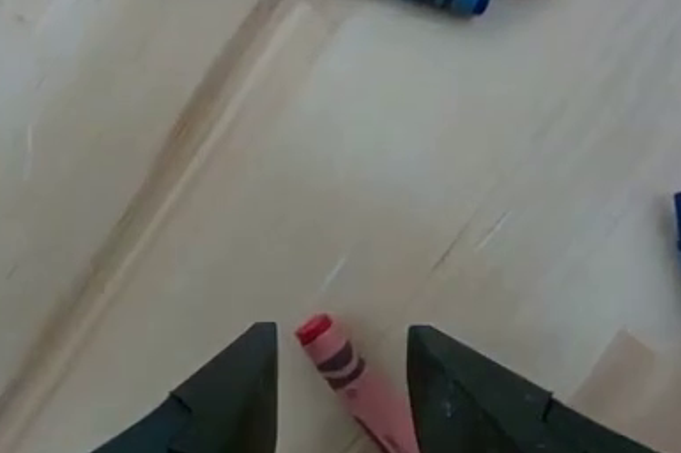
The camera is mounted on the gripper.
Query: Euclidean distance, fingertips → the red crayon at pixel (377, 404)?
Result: The fingertips are 0.7 inches from the red crayon at pixel (377, 404).
